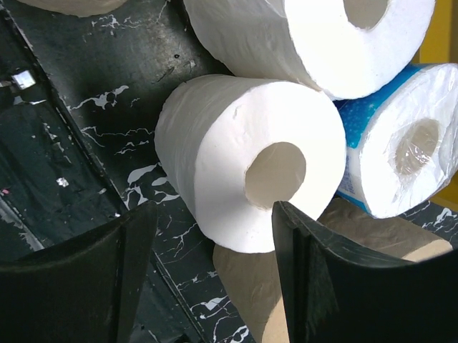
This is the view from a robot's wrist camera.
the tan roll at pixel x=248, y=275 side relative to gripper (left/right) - Right
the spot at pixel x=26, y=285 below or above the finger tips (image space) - Below
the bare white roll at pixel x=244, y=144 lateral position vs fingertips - 0.6 inches to the right
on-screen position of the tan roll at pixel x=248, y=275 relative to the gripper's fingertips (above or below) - Below
